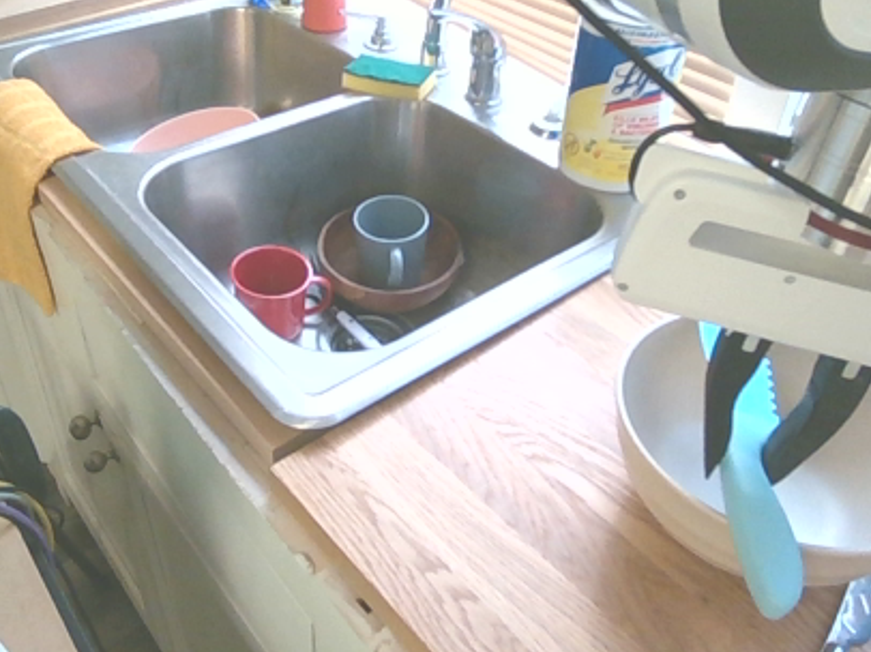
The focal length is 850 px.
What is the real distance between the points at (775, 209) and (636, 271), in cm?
6.8
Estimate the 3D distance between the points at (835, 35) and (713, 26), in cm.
3.8
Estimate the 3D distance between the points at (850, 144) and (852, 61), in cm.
7.5
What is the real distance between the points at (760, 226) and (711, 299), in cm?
4.2
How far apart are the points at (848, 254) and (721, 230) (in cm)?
5.4
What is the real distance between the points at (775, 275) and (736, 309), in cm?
2.4
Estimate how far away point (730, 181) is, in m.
0.383
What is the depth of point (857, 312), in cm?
38.9
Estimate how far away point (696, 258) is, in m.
0.402
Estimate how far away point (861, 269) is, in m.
0.383
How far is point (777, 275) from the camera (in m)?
0.393
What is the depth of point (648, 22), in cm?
35.9
